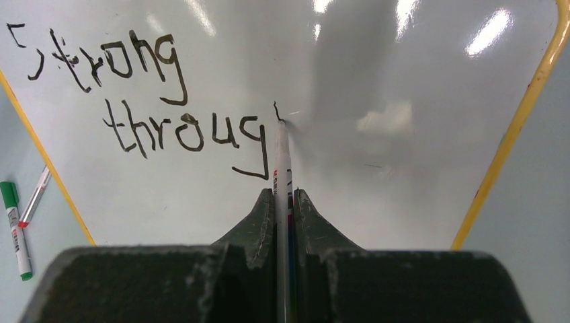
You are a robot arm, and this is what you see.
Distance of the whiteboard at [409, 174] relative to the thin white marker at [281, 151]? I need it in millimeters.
The distance is about 84mm.
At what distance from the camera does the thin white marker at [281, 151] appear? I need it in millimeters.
I'd estimate 157mm.
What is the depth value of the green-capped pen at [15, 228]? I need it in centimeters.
Estimated at 37.2cm.
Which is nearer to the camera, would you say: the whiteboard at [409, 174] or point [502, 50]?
Point [502, 50].
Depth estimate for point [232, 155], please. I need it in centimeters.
It's 20.3cm away.
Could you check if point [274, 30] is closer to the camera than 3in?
no
